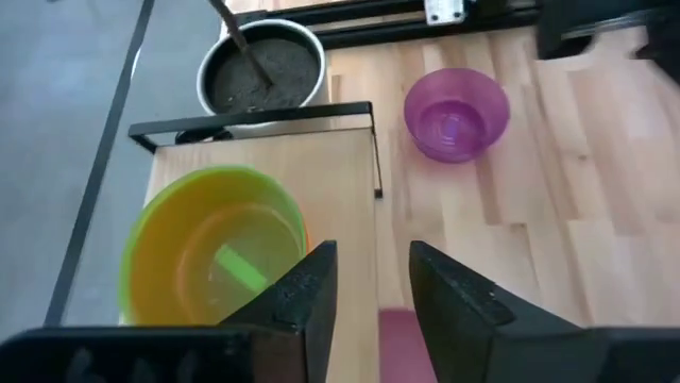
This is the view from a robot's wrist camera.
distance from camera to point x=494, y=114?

The range from the camera to point x=494, y=114 is 40.6 cm.

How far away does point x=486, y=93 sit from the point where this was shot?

From the viewpoint of this photo, point x=486, y=93 is 41.3 cm away.

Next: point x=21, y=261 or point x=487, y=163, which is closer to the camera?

Weighing point x=21, y=261 against point x=487, y=163 for camera distance, the nearer is point x=487, y=163.

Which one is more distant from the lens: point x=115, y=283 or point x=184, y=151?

Of the two, point x=115, y=283 and point x=184, y=151, the farther is point x=115, y=283.

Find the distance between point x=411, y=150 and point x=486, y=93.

The real-world distance between point x=411, y=150 and point x=486, y=93 is approximately 11.1 cm.

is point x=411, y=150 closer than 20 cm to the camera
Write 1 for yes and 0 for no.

0

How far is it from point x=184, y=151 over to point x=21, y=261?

The estimated distance from point x=21, y=261 to point x=184, y=151 is 170.9 cm.

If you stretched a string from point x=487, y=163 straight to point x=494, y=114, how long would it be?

The 3D distance between point x=487, y=163 and point x=494, y=114 comes to 5.8 cm.

